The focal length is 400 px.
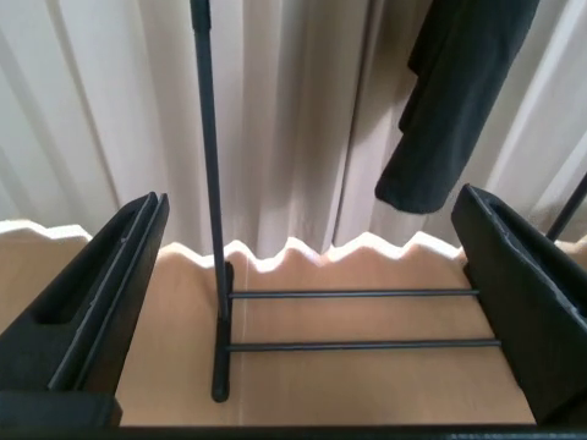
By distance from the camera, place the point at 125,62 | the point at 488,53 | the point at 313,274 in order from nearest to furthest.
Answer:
1. the point at 488,53
2. the point at 125,62
3. the point at 313,274

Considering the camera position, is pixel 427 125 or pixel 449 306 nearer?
pixel 427 125

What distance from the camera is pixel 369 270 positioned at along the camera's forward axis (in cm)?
124.1

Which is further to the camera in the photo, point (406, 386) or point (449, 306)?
point (449, 306)

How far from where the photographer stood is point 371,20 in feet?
2.620

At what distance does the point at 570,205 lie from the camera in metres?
0.846

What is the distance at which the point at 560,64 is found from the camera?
3.218 feet

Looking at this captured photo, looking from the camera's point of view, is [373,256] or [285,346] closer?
[285,346]

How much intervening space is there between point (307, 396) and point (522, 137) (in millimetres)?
899

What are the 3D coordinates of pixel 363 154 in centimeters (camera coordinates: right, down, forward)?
(17.6, -16.7, 102.3)

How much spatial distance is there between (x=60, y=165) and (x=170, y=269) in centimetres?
42.0

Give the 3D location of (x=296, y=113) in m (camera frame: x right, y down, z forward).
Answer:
(0.005, -0.256, 0.953)

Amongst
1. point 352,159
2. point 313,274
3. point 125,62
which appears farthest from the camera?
point 313,274

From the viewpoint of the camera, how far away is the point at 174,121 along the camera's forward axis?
948 mm

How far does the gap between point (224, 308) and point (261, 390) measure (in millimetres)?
215

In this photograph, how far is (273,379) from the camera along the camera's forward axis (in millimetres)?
965

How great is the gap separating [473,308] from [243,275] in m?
0.671

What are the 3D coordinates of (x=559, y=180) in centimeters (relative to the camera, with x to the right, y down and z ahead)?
(76.4, -11.5, 116.7)

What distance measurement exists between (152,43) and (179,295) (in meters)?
0.663

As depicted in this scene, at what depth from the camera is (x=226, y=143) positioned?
0.994 m

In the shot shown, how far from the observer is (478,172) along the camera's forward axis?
3.694 feet

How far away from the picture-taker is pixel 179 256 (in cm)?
124.3

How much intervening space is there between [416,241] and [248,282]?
0.574 m
